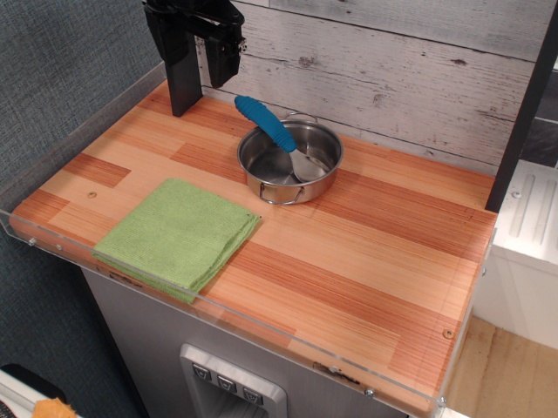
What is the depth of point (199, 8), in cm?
39.9
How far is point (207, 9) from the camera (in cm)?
39.8
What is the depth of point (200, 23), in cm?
41.8
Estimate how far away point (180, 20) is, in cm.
42.3
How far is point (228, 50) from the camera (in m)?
0.414
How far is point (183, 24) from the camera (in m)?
0.424
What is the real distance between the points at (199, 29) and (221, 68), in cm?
3.4
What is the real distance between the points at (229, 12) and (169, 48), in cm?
8.2
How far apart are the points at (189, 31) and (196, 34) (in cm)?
0.8
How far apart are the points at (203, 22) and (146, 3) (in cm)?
5.8
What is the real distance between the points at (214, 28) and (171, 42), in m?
0.056
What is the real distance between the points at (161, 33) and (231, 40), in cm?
7.1
